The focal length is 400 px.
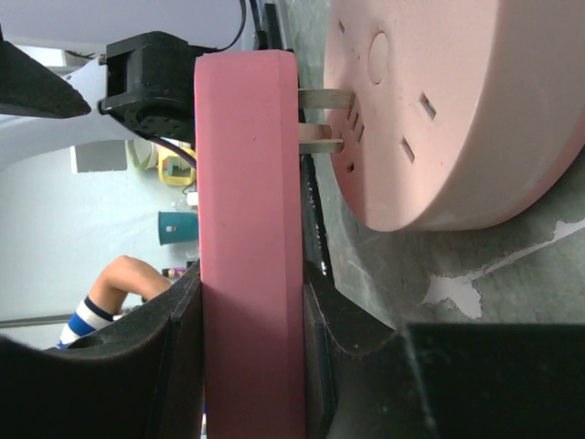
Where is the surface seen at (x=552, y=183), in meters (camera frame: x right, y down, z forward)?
(0.058, -0.008, 0.091)

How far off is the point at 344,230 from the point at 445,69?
159mm

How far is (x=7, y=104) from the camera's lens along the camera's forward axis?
0.447 feet

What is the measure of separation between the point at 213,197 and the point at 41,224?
133.54 inches

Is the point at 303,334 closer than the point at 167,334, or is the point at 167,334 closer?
the point at 167,334

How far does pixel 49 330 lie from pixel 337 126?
3204 millimetres

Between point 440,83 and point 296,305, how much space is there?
2.69 inches

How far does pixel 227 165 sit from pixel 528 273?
0.084m

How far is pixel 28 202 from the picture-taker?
9.723 feet

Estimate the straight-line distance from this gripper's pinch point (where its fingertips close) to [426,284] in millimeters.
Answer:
62

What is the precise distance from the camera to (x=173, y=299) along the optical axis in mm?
101

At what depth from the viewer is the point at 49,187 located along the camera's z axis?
302.8 centimetres

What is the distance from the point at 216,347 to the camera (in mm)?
113

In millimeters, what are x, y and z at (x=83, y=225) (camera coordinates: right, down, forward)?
(-1606, 46, 2968)

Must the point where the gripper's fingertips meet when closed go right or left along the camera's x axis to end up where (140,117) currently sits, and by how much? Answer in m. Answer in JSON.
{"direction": "left", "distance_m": 0.118}

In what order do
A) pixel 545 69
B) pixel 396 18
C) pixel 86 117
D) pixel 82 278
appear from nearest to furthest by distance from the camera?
1. pixel 545 69
2. pixel 396 18
3. pixel 86 117
4. pixel 82 278

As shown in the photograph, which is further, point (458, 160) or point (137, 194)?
point (137, 194)

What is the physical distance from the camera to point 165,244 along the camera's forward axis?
277.1 cm

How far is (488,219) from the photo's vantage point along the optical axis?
3.98 inches

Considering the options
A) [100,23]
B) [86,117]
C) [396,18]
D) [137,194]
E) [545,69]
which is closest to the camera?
[545,69]

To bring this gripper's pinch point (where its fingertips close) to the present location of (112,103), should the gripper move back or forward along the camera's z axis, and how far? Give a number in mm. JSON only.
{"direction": "forward", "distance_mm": 175}

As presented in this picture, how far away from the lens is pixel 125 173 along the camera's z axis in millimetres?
3162

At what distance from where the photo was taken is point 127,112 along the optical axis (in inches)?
12.89

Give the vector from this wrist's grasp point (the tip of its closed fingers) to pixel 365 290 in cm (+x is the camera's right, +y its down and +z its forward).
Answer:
(5.0, 1.9, 6.0)

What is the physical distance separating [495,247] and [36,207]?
3.505 meters

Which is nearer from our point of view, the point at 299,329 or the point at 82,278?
the point at 299,329

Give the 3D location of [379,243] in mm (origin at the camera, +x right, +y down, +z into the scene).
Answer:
(41, 11, 189)
